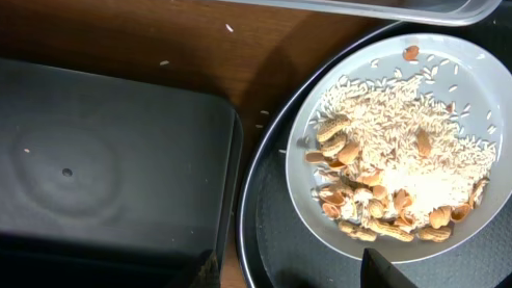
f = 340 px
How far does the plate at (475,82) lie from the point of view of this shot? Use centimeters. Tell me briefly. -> The depth of the plate at (475,82) is 25.2 centimeters.
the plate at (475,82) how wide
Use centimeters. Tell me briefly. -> The plate at (475,82) is roughly 18.6 centimeters across.
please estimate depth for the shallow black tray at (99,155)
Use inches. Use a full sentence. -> Relative to the camera, the shallow black tray at (99,155) sits at a depth of 10.5 inches.
